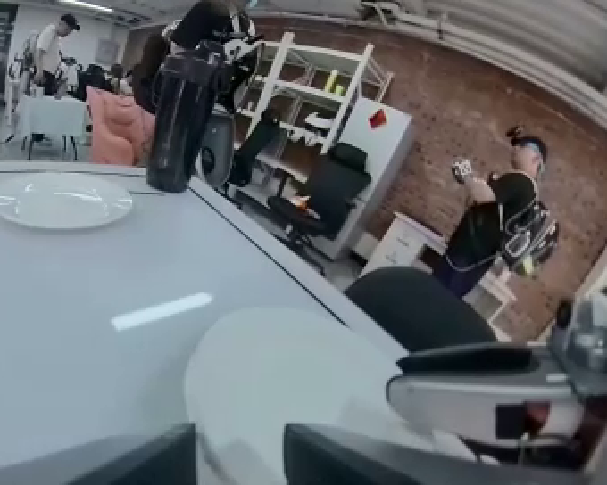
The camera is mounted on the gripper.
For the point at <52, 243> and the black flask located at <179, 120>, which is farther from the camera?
black flask located at <179, 120>
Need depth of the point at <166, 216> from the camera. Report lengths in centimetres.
29.2
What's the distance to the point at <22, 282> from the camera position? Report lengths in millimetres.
118
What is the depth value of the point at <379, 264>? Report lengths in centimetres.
252.6
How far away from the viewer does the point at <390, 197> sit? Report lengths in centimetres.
296.4
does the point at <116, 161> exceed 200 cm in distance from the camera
Nope.
